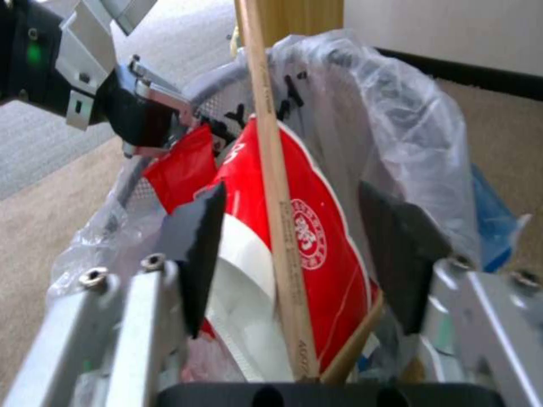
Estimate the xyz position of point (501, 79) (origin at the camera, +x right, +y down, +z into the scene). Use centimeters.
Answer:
(71.1, -29.0, 84.7)

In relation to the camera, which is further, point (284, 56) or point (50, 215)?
point (50, 215)

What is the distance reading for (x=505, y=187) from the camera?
613mm

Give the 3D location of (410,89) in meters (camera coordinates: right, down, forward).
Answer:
(0.085, -0.053, 0.169)

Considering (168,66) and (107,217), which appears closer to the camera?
(107,217)

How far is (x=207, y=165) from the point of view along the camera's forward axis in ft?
0.642

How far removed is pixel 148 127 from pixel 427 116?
0.573ft

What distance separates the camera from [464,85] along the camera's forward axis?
35.92 inches

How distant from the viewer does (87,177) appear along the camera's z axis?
95.5 cm

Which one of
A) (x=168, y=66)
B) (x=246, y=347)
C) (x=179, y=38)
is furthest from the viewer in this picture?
(x=179, y=38)

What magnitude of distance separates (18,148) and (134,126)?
4.176ft

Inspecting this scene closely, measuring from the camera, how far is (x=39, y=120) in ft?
3.758

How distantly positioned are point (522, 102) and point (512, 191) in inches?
13.54

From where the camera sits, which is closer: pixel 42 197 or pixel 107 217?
pixel 107 217

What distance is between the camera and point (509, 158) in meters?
0.666

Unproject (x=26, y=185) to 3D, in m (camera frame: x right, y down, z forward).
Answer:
(-0.898, -0.049, 0.993)

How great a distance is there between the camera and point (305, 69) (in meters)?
0.197

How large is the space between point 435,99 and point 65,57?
0.220 m

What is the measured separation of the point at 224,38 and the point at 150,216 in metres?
1.738

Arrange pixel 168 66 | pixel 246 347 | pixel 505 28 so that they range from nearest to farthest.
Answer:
1. pixel 246 347
2. pixel 505 28
3. pixel 168 66

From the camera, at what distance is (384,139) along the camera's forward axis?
17.2 cm

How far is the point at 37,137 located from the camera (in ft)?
3.641

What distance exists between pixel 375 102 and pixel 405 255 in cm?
10.8
